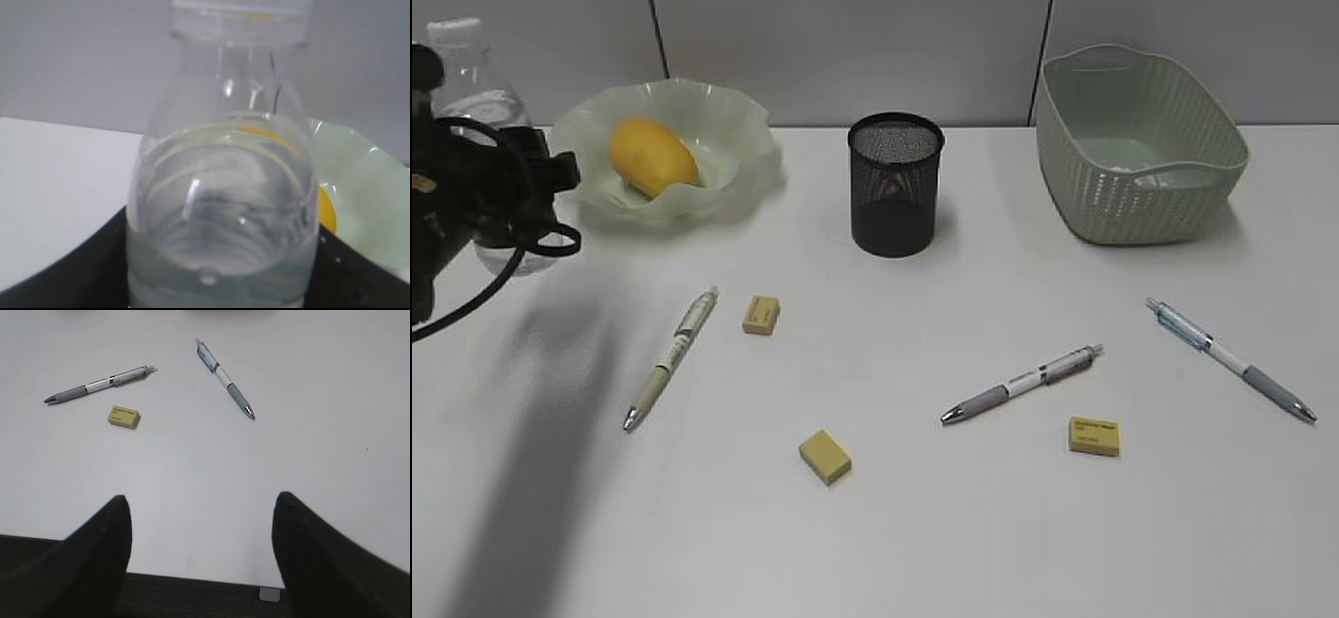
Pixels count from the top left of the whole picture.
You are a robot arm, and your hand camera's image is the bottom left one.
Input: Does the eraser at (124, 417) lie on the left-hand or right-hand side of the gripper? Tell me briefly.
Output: To bring the tool in line with the eraser at (124, 417), nudge it left.
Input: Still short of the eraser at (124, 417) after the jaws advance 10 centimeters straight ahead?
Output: yes
